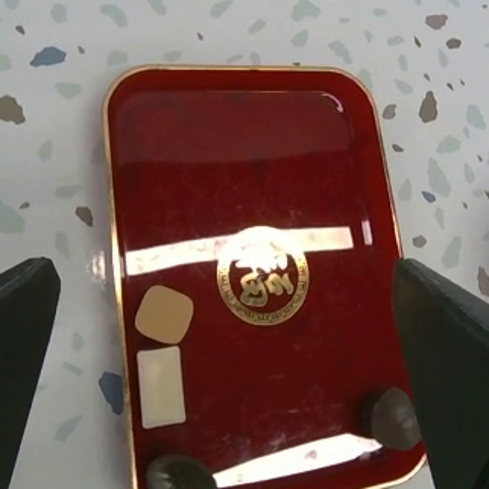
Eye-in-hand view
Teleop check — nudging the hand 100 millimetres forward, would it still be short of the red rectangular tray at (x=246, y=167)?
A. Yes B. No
A
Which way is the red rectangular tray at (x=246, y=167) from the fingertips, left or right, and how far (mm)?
right 5 millimetres
